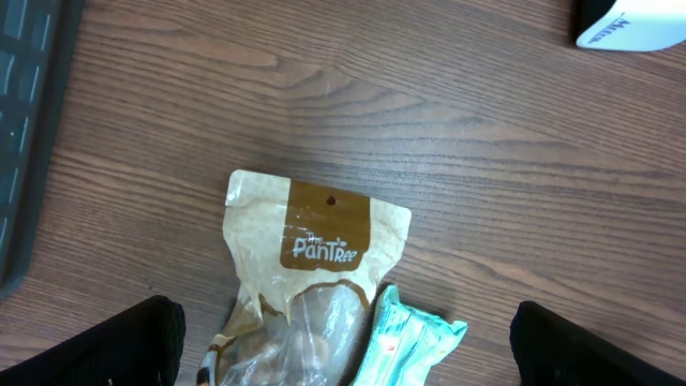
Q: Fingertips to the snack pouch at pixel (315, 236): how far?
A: 158 mm
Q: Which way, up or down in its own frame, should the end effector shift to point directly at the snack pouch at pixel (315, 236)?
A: down
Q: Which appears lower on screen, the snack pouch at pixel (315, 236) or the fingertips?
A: the fingertips
